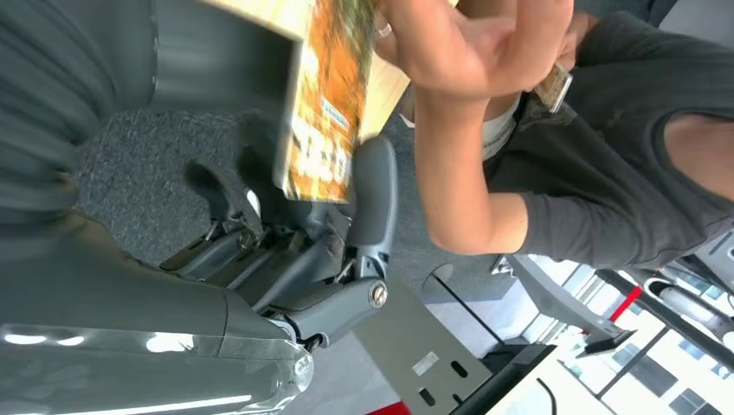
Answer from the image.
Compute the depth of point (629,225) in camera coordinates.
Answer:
About 36.4 cm
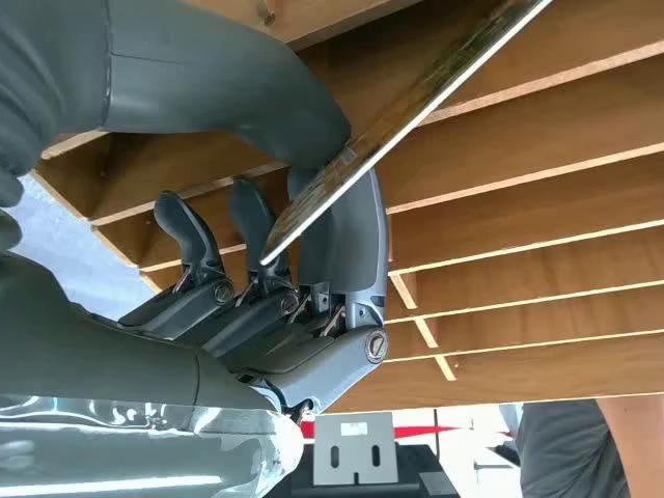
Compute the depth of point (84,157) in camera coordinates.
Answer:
About 19.4 cm
